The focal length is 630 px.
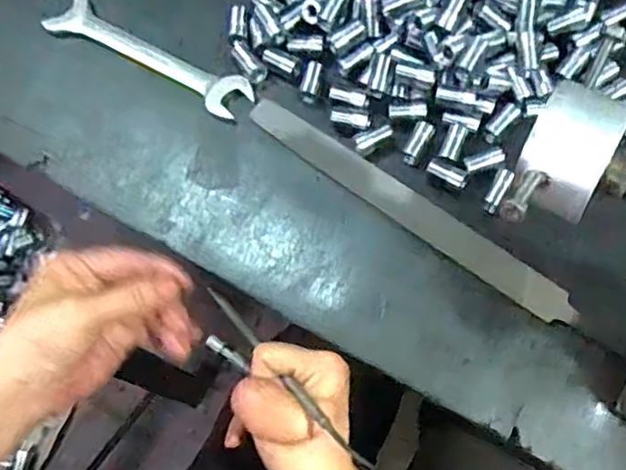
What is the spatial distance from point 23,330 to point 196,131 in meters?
0.185

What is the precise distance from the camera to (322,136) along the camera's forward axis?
44.9cm

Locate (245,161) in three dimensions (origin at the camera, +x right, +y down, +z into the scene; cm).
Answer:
(-4.3, -4.8, 45.3)

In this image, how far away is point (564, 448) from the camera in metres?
0.339

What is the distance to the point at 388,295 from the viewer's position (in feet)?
1.314

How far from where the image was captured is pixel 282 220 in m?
0.433

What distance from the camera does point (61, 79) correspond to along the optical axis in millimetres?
510

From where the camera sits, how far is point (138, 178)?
0.462m

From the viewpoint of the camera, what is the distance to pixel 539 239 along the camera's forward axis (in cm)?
39.4

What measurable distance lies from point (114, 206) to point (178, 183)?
46 millimetres

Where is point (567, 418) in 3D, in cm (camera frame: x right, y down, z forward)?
(15.1, 10.8, 34.4)

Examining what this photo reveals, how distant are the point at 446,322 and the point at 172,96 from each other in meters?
0.254

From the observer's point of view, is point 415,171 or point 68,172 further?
point 68,172

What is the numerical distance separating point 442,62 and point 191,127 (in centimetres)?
17.9

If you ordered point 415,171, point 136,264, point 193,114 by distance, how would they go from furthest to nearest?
point 193,114 > point 415,171 > point 136,264

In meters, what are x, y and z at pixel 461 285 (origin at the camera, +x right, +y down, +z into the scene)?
(0.096, 0.032, 0.394)

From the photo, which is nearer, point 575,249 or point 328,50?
point 575,249

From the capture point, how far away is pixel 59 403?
37.1 cm

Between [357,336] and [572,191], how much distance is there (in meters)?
0.196

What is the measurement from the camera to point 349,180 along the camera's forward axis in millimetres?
433

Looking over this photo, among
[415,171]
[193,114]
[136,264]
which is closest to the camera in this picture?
[136,264]

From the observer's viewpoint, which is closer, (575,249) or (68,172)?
(575,249)

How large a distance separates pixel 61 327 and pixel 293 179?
0.565ft
